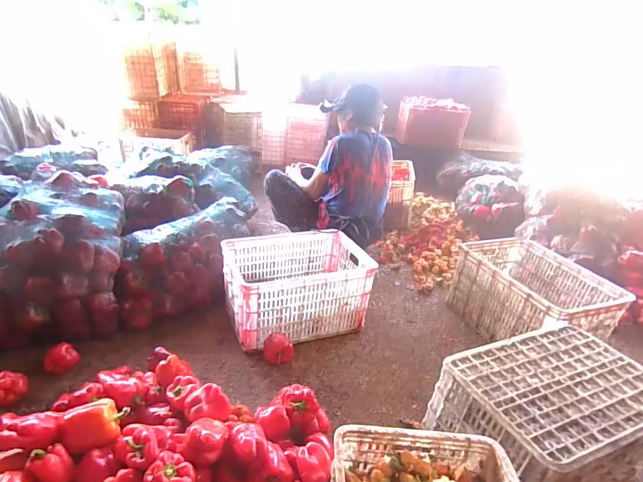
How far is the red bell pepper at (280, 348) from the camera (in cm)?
133.9
